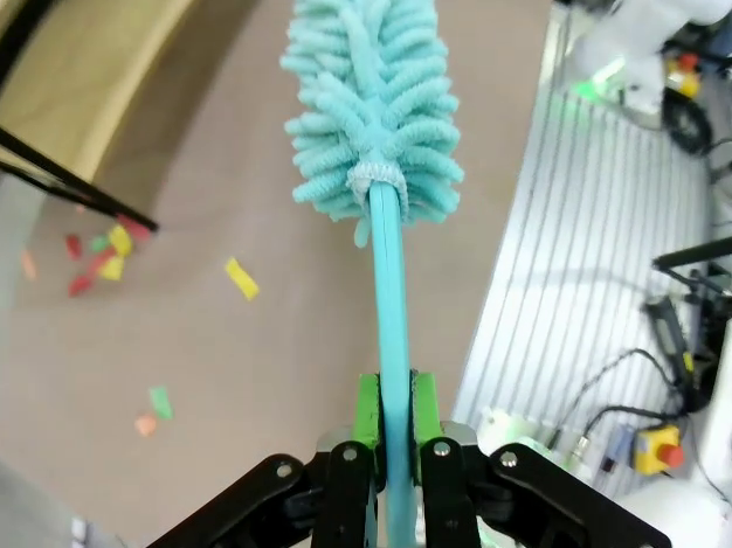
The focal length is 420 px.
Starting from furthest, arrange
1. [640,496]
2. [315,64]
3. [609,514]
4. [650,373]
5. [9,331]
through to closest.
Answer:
[650,373] > [9,331] > [640,496] > [315,64] > [609,514]

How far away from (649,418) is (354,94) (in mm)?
762

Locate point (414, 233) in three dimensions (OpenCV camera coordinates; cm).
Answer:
(5.6, -4.7, 48.7)

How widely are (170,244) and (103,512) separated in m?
0.364

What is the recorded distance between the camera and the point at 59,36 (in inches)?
12.65

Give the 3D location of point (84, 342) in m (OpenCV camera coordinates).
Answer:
(-0.350, 0.085, 0.442)

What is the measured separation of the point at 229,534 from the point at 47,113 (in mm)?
425

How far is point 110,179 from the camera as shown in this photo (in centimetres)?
47.0

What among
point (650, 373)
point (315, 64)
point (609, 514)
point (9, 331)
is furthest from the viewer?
point (650, 373)

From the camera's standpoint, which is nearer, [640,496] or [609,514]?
[609,514]

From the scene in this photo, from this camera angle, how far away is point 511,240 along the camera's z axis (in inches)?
25.44

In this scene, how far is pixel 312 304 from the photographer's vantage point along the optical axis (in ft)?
1.539

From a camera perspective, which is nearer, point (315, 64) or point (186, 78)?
point (315, 64)

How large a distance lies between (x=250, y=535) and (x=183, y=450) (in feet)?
1.393

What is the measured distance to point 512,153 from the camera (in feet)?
1.682

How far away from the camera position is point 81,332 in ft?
1.456

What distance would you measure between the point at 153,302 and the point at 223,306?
8.9 centimetres

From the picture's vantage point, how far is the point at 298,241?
47.7 cm

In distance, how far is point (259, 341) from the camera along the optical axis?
459 millimetres

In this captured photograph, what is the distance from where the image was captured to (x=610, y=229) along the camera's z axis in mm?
660

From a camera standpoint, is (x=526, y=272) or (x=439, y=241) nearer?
(x=439, y=241)

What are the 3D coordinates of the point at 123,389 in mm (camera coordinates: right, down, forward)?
(-291, 138, 439)

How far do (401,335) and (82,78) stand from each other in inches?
15.81
